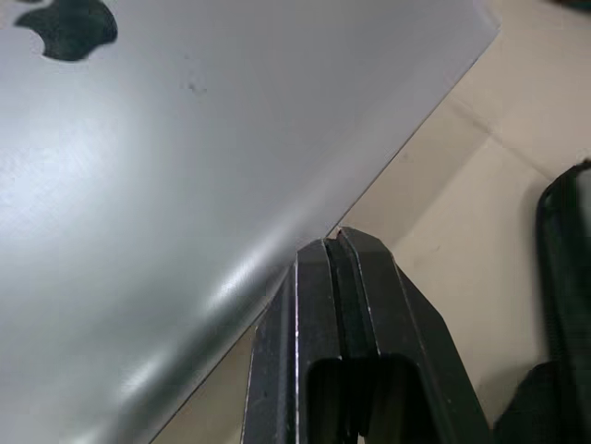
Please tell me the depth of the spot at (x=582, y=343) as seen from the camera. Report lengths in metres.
~0.135m
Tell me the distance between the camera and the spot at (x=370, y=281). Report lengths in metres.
~0.069m
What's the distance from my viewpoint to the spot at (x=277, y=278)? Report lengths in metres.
~0.097m
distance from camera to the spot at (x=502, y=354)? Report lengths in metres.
~0.141m
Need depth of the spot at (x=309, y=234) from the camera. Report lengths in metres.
~0.103m
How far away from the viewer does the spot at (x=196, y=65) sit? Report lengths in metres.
~0.109m
